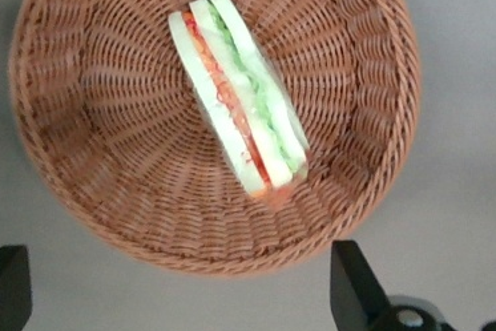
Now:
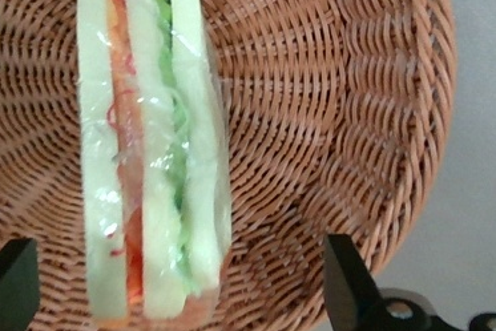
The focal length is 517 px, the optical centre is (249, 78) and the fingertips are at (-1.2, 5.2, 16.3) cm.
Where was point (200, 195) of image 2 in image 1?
[280, 119]
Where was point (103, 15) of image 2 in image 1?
[193, 48]
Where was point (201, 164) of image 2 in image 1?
[275, 104]
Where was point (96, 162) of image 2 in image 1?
[222, 122]
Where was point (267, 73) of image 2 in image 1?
[298, 49]
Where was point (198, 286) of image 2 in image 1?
[296, 162]
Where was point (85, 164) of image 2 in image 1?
[217, 124]
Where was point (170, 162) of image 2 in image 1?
[258, 108]
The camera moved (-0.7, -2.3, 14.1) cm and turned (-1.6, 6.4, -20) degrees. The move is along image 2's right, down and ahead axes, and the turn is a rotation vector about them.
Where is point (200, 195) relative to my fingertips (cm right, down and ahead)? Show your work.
Match in image 1: (280, 119)
Lens distortion: small
With the camera's turn undone = (280, 119) rotated by (1.6, -6.4, 20) degrees = (210, 103)
Disparity in y = 103 - 195 = -92 px
Pixels from centre = 103 - 78 = 25 px
Depth = (focal length × move down - pixels from centre × move ahead) / disparity = (517 × (-2.3) - 25 × 14.1) / (-92) = (-1189.1 - 352.5) / (-92) = -1541.6 / (-92) = 16.8 cm
Right of the camera = (x - centre x) × depth / focal length = (200 - 249) × 16.8 / 517 = -1.6 cm
Down from the camera = (y - centre y) × depth / focal length = (195 - 78) × 16.8 / 517 = 3.8 cm
Offset = (right, down, depth) - fingertips = (-1.6, 3.8, 16.8) - (-1.2, 5.2, 16.3) = (-0.4, -1.4, 0.5) cm
If I closed now, would that point be between the fingertips? maybe
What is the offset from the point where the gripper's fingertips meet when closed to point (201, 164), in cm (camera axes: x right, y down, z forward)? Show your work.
Match in image 1: (275, 104)
Lens distortion: small
With the camera's turn undone = (275, 104) rotated by (1.6, -6.4, 20) degrees = (210, 87)
Disparity in y = 87 - 164 = -77 px
Pixels from centre = 87 - 78 = 9 px
Depth = (focal length × move down - pixels from centre × move ahead) / disparity = (517 × (-2.3) - 9 × 14.1) / (-77) = (-1189.1 - 126.9) / (-77) = -1316 / (-77) = 17.1 cm
Right of the camera = (x - centre x) × depth / focal length = (201 - 249) × 17.1 / 517 = -1.6 cm
Down from the camera = (y - centre y) × depth / focal length = (164 - 78) × 17.1 / 517 = 2.8 cm
Offset = (right, down, depth) - fingertips = (-1.6, 2.8, 17.1) - (-1.2, 5.2, 16.3) = (-0.4, -2.4, 0.8) cm
If I closed now, would that point be between the fingertips? no
